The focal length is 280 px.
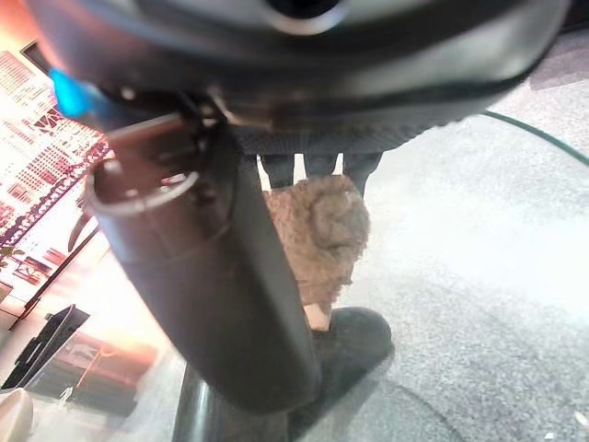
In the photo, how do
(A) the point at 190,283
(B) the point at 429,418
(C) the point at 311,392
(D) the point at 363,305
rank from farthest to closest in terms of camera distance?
(D) the point at 363,305 → (B) the point at 429,418 → (C) the point at 311,392 → (A) the point at 190,283

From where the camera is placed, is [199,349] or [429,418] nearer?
[199,349]

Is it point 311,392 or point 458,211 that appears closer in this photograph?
point 311,392

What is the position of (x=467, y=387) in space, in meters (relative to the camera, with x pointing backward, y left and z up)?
(-0.380, -0.238, -0.217)

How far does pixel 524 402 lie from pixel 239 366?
43.7cm

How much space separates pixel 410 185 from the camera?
68.6 cm

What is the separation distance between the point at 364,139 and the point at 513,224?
545 mm

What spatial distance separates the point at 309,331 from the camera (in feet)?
0.316

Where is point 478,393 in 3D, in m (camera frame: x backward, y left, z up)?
(-0.371, -0.246, -0.220)

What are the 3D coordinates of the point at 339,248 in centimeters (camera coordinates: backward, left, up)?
(-14.2, -2.3, -1.0)

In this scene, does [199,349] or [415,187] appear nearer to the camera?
[199,349]

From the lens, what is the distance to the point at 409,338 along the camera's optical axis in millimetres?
460

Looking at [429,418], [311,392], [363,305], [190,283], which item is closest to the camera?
[190,283]

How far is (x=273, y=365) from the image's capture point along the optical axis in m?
0.082

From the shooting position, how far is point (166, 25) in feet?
0.128

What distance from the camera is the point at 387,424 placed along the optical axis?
1.334ft

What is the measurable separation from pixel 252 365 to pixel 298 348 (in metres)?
0.015

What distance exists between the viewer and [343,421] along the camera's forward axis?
0.438 metres

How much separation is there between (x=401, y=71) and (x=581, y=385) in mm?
472

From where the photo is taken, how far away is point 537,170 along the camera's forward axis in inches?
20.12

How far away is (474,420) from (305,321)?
16.22 inches

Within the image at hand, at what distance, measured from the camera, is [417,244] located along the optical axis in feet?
1.862
